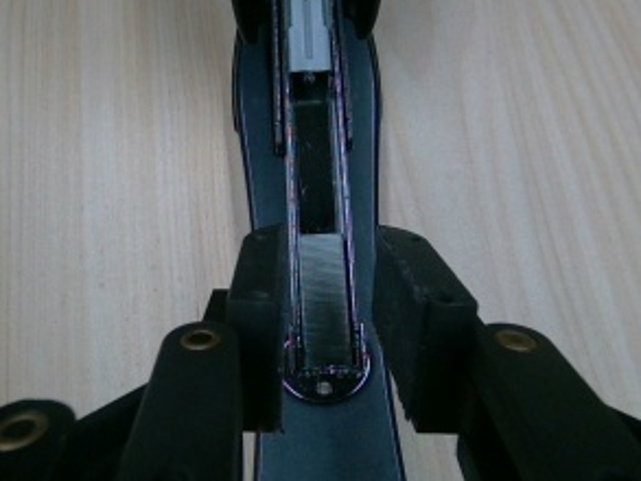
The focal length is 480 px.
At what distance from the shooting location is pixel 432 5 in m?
0.194

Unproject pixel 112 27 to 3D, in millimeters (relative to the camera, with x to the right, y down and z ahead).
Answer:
(-84, -87, 186)

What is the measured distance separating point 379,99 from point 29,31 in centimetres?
14.4

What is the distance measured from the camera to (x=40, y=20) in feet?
0.610

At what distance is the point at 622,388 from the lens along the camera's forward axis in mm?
162

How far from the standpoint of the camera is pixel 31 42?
0.183 metres

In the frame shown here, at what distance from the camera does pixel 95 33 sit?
185 mm

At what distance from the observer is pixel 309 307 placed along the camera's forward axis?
0.130 metres

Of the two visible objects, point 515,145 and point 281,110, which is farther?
point 515,145

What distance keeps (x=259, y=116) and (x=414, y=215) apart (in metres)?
0.065

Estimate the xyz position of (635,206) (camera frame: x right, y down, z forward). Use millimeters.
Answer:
(113, -12, 177)

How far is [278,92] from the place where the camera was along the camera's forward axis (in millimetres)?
138

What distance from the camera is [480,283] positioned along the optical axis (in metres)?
0.168

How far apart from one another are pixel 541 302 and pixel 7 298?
18.5cm

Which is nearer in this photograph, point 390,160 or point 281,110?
point 281,110

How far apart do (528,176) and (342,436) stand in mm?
113

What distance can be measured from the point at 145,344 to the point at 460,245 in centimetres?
11.4

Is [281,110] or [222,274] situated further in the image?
[222,274]

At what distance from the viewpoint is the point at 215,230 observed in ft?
0.551

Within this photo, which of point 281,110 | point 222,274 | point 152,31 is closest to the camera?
point 281,110

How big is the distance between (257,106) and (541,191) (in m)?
0.106

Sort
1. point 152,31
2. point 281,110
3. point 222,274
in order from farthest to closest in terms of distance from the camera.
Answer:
point 152,31 > point 222,274 > point 281,110

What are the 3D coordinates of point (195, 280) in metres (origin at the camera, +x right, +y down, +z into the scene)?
(-0.044, 0.014, 0.164)
